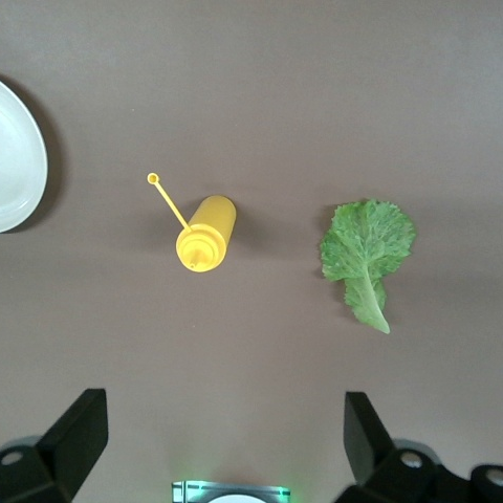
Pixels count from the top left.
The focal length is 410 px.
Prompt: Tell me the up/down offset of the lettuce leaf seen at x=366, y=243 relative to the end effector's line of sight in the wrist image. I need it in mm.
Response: up by 32

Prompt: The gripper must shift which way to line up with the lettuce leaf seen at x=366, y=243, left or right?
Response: right

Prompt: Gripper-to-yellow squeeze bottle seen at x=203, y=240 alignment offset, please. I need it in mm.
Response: left by 35, then up by 47

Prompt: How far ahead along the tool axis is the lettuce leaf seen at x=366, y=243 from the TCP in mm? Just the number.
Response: 343

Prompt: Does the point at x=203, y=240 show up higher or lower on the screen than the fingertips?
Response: higher

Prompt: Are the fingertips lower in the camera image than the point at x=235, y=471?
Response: no

